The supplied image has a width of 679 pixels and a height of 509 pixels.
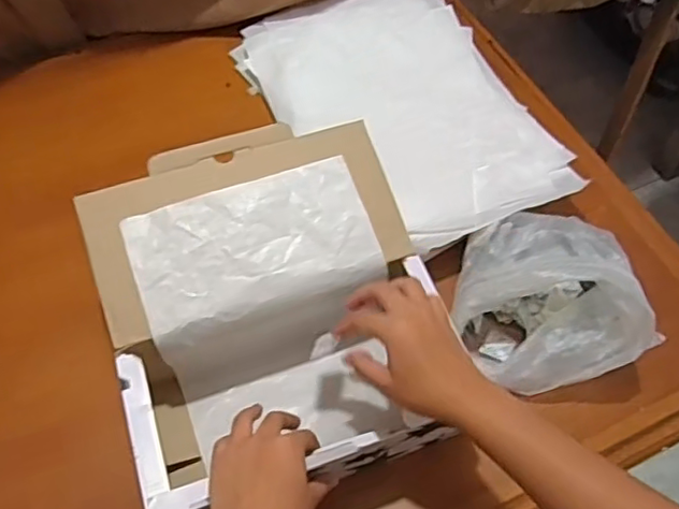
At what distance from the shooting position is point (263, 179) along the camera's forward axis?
0.612m

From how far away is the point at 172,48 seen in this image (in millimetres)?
912

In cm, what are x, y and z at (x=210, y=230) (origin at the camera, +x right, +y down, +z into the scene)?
(-11.7, -2.2, 58.9)

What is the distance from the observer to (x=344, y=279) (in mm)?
594

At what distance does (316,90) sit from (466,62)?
0.666ft

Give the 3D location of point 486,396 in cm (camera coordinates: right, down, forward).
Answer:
(10.5, 10.2, 46.5)

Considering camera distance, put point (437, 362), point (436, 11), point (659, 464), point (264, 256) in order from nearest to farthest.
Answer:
point (437, 362) < point (264, 256) < point (436, 11) < point (659, 464)

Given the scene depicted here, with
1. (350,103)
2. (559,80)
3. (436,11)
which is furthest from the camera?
(559,80)

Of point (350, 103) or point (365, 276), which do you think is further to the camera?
point (350, 103)

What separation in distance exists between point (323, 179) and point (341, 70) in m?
0.279

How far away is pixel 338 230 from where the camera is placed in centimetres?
60.4

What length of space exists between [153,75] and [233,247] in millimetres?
417

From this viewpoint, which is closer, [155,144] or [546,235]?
[546,235]

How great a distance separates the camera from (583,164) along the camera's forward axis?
80.4cm

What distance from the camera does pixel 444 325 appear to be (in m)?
0.516

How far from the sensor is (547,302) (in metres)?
0.644

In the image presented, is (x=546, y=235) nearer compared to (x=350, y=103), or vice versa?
(x=546, y=235)

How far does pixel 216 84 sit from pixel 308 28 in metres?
0.144

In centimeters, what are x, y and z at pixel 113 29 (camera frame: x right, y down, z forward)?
(-31.9, -31.8, 92.0)

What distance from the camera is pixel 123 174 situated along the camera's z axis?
2.625ft

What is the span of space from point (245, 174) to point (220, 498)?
0.957ft

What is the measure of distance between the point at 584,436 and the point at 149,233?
17.88 inches

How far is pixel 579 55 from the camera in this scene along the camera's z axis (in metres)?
1.872
